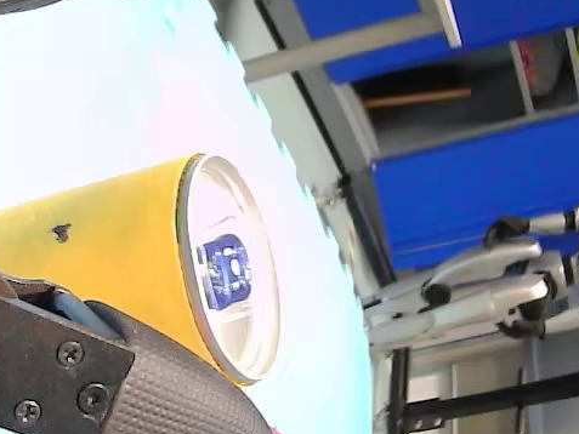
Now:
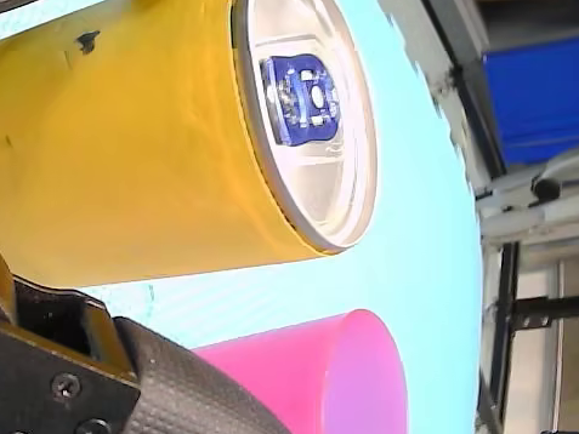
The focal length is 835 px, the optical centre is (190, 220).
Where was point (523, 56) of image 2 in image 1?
[413, 162]
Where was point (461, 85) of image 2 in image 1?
[349, 195]
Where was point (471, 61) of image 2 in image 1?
[360, 169]
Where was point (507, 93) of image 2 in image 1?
[397, 200]
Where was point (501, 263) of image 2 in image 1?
[391, 369]
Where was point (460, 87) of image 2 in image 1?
[348, 197]
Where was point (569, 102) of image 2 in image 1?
[461, 205]
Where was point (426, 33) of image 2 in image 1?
[314, 144]
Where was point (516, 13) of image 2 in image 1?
[407, 119]
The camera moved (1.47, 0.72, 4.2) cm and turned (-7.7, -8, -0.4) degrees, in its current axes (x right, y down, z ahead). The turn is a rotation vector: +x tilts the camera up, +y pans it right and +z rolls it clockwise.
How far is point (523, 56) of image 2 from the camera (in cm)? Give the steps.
Match in image 1: (413, 162)
Lens distortion: too large to triangulate
Estimated depth ≈ 259.0 cm
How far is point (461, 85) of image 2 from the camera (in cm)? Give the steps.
Match in image 1: (349, 195)
Lens distortion: too large to triangulate
Estimated depth ≈ 271.3 cm
